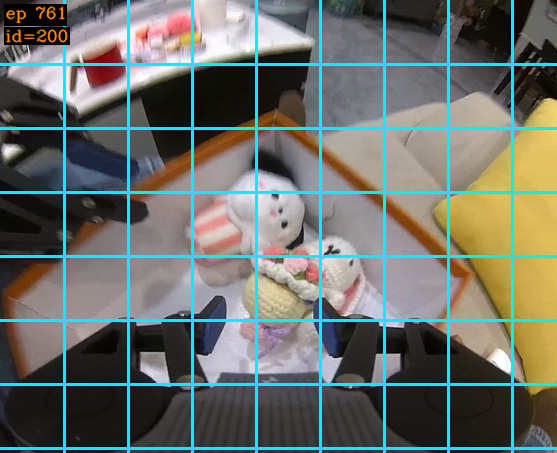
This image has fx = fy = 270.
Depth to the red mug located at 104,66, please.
41.6 centimeters
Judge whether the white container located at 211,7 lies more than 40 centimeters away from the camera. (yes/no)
Yes
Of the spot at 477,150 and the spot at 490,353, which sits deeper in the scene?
The spot at 477,150
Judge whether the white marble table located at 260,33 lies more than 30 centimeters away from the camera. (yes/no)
Yes
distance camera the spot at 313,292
20.0 centimeters
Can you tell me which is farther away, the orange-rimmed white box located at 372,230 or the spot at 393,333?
The orange-rimmed white box located at 372,230
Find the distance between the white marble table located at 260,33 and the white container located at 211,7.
16.5 centimeters
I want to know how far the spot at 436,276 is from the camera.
18.0 centimeters
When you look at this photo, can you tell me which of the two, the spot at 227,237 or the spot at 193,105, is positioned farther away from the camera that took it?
The spot at 193,105
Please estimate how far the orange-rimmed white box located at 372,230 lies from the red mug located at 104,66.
59.7 centimeters
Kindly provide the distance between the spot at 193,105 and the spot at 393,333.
67.4 centimeters
